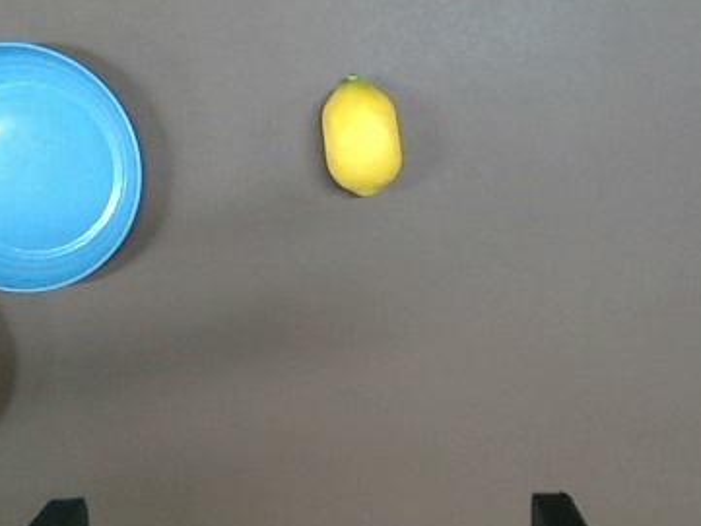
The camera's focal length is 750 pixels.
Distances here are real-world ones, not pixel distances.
Query: Find the distance between the point at [197, 90] and the point at [610, 361].
Result: 42.0 centimetres.
Query: How far is the point at [389, 169] from me, looking through this camera?
Result: 56.8 centimetres.
Query: Work out how far the point at [610, 361] is from the camera's viewpoint.
Result: 65.2 centimetres.
Query: Give the 3D distance separating the point at [301, 230] and the point at [251, 272].
Result: 5.6 centimetres.
Query: Need depth of the point at [449, 152] from the camera.
Result: 61.5 centimetres.
Query: Find the depth of the point at [301, 230].
Result: 63.0 centimetres.
